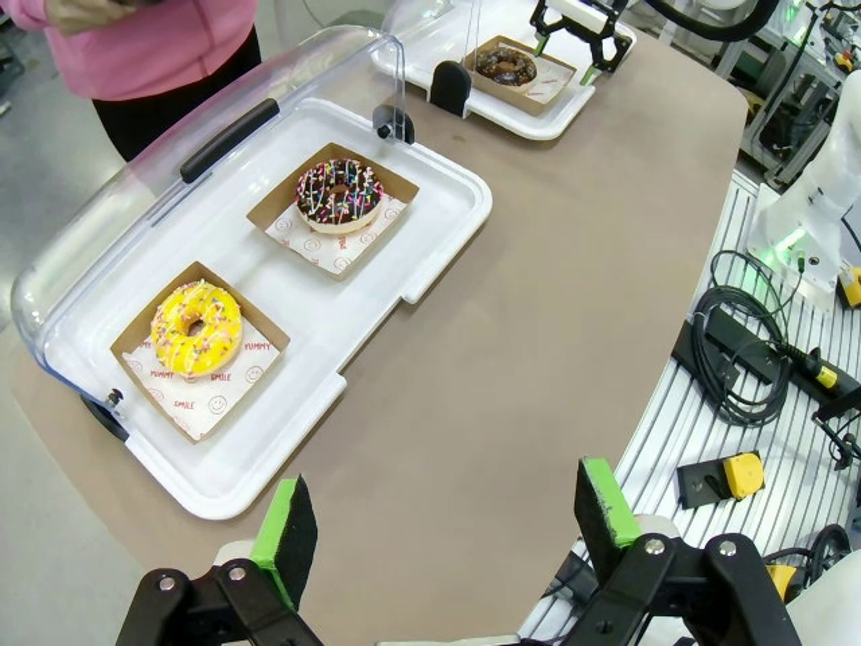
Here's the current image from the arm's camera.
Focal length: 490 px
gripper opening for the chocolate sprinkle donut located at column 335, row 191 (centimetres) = 9
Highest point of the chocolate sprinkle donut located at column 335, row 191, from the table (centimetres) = 5
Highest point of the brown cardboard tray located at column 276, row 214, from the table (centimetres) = 3
